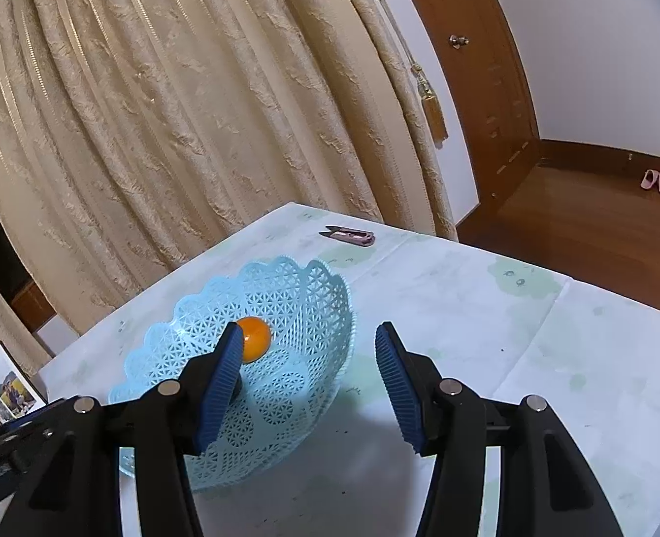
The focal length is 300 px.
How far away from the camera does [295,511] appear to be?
0.425 feet

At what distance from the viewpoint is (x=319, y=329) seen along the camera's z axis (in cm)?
22.8

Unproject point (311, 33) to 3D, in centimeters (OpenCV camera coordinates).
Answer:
(-4.0, -65.1, 65.7)

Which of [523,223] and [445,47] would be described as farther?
[523,223]

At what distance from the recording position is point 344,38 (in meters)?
0.649

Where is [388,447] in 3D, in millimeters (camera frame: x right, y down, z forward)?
(35, 100, 147)

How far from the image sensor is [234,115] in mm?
679

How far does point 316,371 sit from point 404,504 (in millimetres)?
115

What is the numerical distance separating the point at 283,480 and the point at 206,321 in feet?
0.573

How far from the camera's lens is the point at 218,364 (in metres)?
0.087

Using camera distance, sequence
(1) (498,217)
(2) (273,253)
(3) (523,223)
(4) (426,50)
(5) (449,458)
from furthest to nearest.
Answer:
(1) (498,217), (3) (523,223), (4) (426,50), (2) (273,253), (5) (449,458)

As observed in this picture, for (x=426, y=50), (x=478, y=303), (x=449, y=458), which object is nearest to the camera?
(x=449, y=458)

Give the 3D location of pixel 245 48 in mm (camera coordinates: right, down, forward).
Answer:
(-196, -529, 569)

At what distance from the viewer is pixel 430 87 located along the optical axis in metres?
0.987

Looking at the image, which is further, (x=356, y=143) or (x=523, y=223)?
(x=523, y=223)

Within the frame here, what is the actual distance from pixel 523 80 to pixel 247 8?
1.843 meters

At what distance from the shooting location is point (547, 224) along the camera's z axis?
125.7 centimetres

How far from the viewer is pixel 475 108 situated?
47.53 inches

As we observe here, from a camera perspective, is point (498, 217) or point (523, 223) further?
point (498, 217)

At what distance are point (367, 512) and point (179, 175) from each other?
2.401 ft

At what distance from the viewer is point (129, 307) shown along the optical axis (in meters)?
0.443

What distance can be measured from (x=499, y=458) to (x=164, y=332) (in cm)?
28.6

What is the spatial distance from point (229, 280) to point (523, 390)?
260 mm
